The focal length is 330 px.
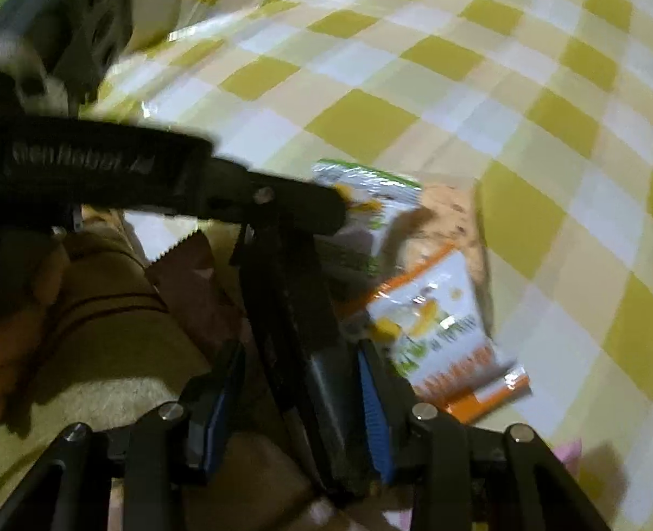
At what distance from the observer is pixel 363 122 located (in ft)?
0.671

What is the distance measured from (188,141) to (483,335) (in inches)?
4.43

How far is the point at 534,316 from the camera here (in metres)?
0.139

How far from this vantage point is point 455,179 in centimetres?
17.5

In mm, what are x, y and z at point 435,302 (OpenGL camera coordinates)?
(42, -14, -123)

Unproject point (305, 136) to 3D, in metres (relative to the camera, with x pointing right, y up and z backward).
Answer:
(-0.013, 0.084, -0.207)

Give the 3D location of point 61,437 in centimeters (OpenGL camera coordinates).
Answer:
(-6.4, -4.3, -5.5)

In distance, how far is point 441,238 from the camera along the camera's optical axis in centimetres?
14.7

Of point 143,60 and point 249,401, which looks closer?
point 249,401

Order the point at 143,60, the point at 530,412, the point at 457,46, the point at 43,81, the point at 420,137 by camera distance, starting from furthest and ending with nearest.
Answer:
the point at 143,60
the point at 457,46
the point at 420,137
the point at 530,412
the point at 43,81

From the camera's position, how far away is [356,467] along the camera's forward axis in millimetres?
96

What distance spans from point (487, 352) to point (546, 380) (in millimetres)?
51

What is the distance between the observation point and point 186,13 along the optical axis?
1.068 feet

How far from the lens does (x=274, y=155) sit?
0.671 feet

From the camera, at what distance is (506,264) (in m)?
0.152

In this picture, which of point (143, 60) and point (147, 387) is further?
point (143, 60)

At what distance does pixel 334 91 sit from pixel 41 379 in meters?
0.247

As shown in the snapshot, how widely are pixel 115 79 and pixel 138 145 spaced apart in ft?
1.318

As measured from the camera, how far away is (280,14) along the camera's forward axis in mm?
301

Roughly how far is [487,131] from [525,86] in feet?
0.249

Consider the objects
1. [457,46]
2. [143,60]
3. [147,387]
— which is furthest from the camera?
[143,60]

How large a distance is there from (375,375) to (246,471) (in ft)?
0.191

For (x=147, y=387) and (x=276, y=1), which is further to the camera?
(x=276, y=1)
